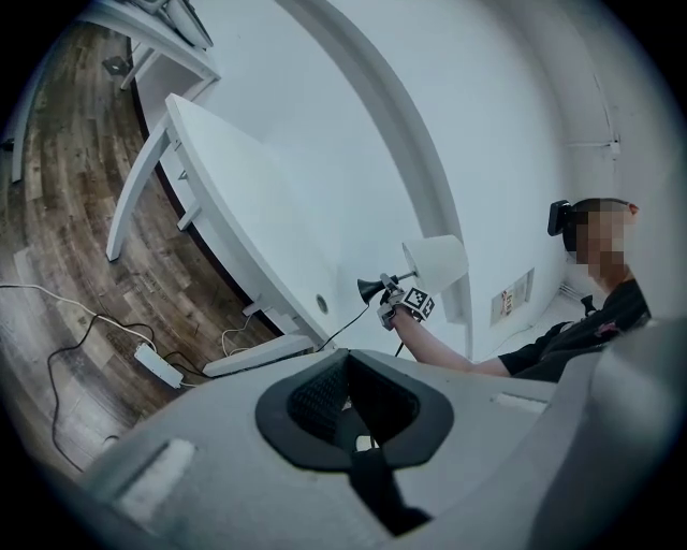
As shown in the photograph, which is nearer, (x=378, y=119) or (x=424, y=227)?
(x=378, y=119)

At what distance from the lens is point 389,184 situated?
77.5 cm

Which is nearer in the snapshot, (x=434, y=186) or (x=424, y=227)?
(x=434, y=186)

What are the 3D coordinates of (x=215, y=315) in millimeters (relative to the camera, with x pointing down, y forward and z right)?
(265, 782, -758)

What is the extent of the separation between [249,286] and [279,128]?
93.2cm

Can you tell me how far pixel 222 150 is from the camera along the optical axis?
0.998 ft

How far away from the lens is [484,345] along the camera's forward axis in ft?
4.06

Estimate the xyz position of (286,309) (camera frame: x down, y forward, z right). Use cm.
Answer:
(10.5, 40.5, -15.5)

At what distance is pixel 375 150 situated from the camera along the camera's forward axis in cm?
70.7

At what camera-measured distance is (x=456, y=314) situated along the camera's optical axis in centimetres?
116.8

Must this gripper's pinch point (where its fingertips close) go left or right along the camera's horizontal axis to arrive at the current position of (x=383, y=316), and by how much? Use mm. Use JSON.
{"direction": "right", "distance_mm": 102}

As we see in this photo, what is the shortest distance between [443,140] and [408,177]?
0.26 meters

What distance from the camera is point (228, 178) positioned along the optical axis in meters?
0.30

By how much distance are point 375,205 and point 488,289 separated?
98.8 centimetres

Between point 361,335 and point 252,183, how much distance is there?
1177 millimetres

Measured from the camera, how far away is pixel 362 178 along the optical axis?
76.1 cm

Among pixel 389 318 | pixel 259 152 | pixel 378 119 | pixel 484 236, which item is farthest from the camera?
pixel 484 236

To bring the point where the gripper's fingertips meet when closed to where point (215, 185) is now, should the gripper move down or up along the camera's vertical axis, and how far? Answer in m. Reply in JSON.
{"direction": "up", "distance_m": 0.221}

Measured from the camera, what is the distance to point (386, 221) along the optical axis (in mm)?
855

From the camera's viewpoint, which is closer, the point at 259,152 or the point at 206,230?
the point at 259,152

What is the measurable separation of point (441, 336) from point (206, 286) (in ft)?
5.91

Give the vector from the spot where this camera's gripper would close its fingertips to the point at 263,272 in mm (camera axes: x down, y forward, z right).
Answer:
(-48, 223, -187)

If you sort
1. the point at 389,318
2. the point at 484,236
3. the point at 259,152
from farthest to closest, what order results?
the point at 484,236 > the point at 259,152 > the point at 389,318

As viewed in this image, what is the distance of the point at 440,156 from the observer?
1.960 ft

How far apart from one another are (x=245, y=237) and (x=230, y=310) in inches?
33.98

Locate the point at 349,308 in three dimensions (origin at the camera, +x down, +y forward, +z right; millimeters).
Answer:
(265, 1088, 27)

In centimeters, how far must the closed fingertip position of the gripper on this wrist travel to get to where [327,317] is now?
37.9
